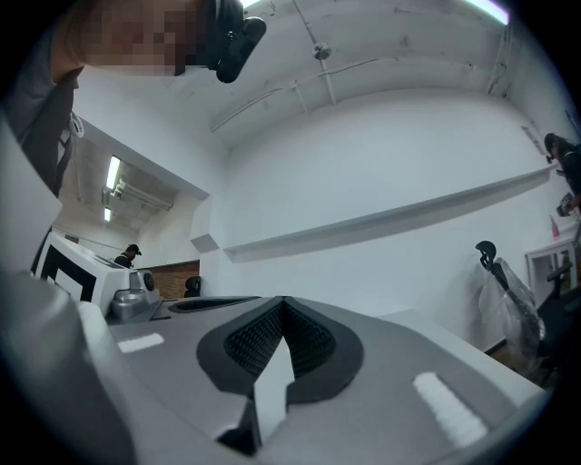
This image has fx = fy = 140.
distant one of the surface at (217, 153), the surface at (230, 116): The surface at (217, 153).
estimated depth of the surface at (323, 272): 1.09 m.
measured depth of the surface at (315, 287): 1.09 m.
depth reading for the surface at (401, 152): 0.90 m.
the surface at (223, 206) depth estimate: 1.55 m.
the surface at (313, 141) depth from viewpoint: 1.30 m.
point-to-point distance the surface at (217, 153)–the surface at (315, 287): 2.12 m.
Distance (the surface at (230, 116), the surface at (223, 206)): 1.25 m.
